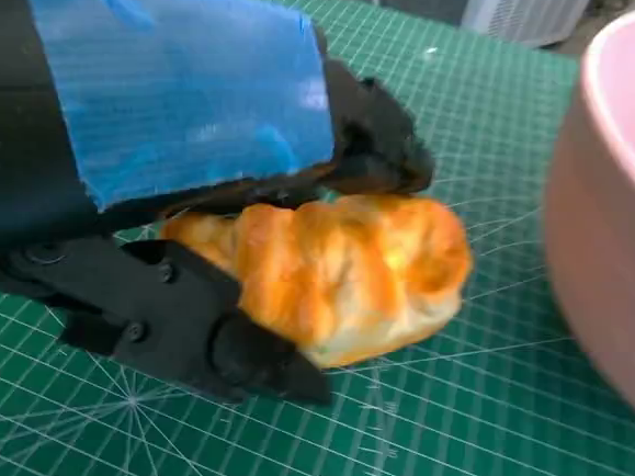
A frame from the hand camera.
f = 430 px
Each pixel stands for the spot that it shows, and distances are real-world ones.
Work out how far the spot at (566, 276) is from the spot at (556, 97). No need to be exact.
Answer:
207 mm.
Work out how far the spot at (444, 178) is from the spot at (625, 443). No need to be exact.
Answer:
140 mm.
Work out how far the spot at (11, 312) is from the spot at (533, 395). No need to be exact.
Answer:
201 mm.
